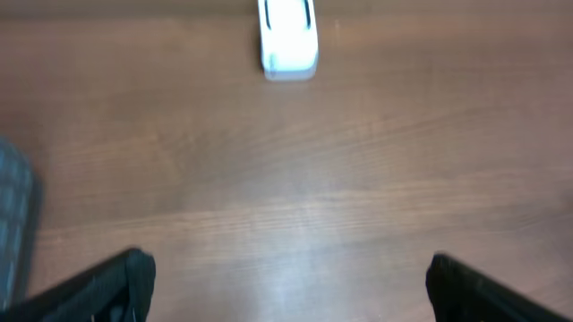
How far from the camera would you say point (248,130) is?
around 0.445 meters

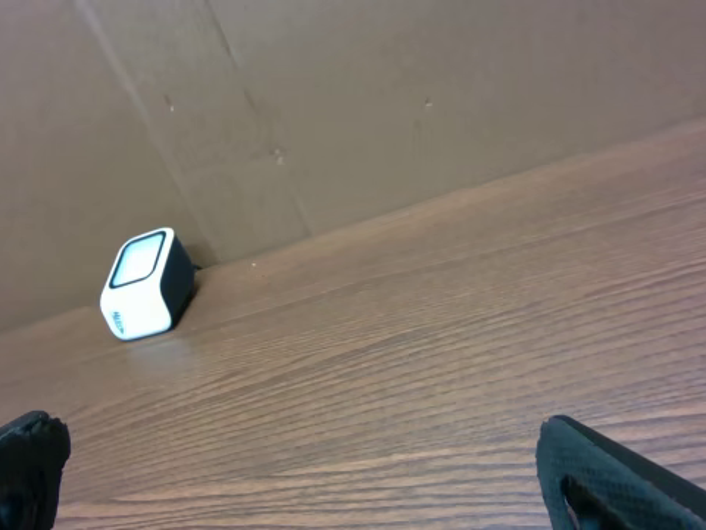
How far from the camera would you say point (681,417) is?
around 0.267 meters

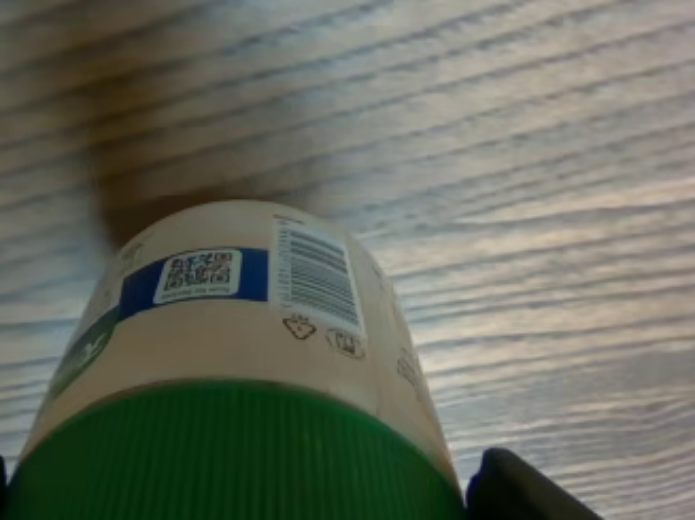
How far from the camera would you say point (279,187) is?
around 0.171 meters

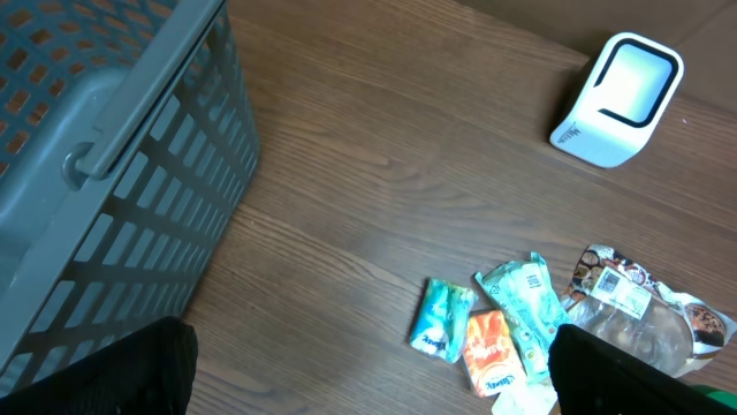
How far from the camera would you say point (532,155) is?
around 0.467 meters

